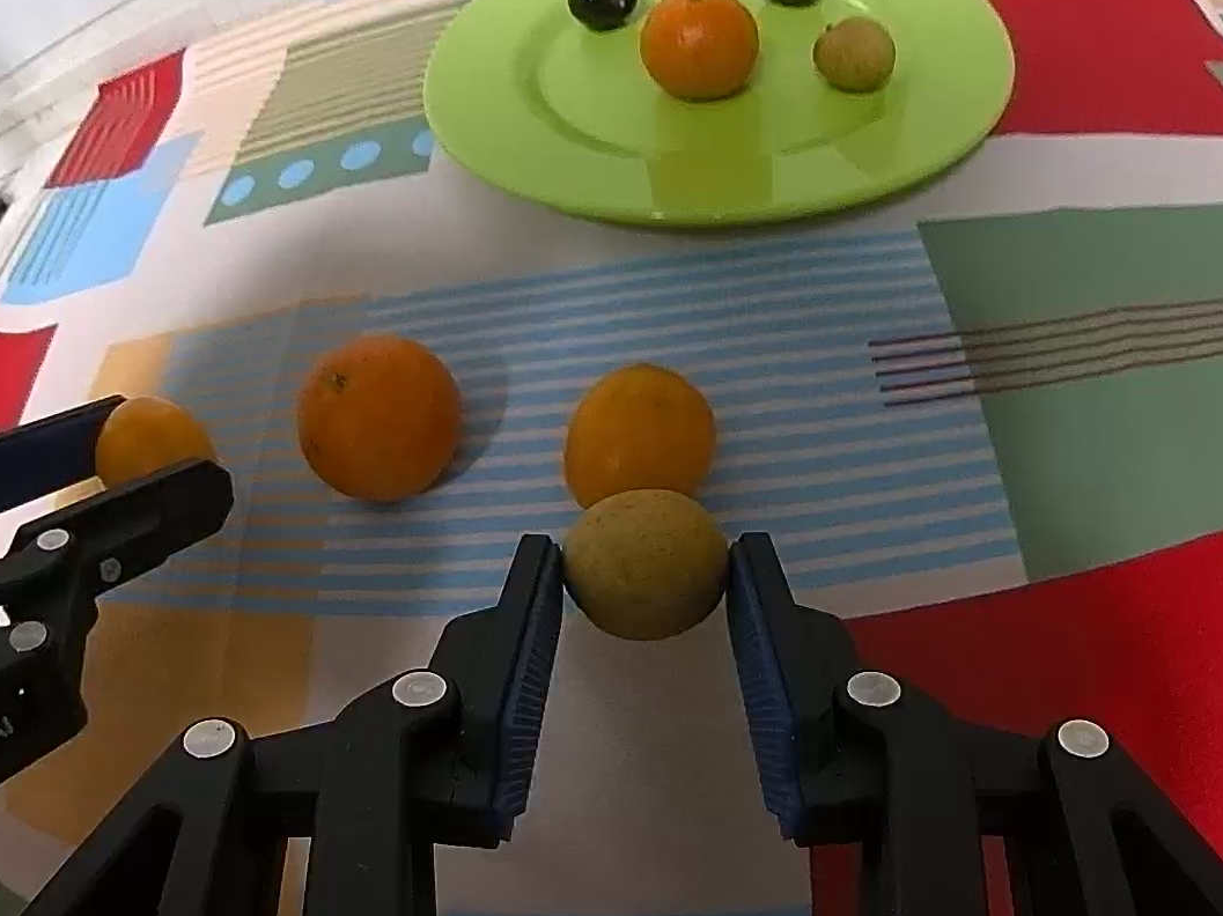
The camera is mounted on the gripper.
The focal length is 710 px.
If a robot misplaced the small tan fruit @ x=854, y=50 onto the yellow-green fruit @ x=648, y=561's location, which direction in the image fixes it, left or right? right
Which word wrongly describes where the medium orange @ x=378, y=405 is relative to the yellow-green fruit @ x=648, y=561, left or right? right
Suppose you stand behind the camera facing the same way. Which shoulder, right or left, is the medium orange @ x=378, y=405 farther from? right
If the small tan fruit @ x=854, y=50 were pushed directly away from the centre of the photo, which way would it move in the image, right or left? right
